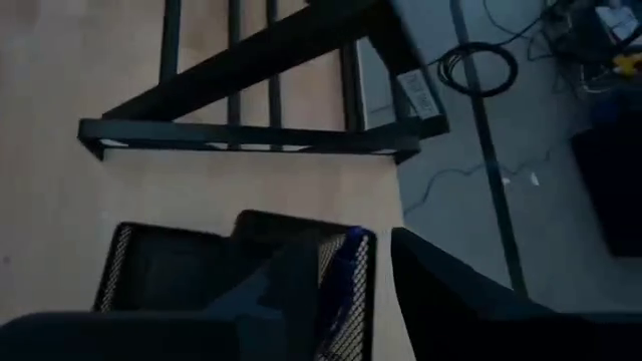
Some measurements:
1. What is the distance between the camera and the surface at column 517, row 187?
It's roughly 1.45 m from the lens.
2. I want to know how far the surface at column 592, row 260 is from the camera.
1.46 m, roughly.
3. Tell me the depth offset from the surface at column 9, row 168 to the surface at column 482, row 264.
The surface at column 482, row 264 is 0.98 m farther back.
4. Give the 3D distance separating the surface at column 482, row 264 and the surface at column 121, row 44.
It's about 1.34 m.
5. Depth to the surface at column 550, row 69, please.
1.74 m.
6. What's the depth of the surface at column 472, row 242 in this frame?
I'd estimate 1.29 m.
